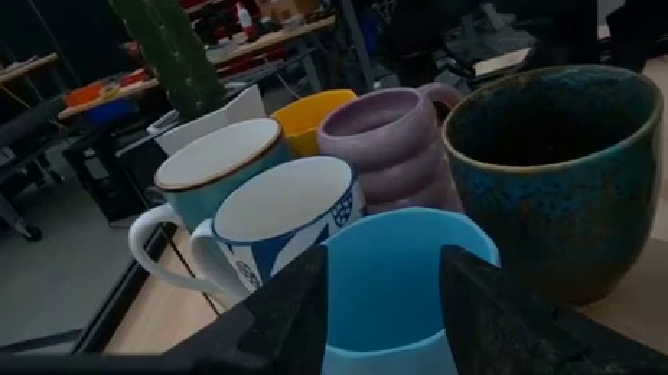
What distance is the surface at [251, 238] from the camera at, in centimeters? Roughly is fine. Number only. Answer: 23
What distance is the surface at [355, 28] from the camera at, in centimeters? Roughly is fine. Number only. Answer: 239
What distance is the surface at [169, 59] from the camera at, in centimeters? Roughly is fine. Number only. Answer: 52
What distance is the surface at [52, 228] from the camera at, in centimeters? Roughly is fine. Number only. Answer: 310
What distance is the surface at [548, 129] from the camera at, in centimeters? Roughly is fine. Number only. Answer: 28
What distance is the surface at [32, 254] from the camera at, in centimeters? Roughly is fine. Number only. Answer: 283
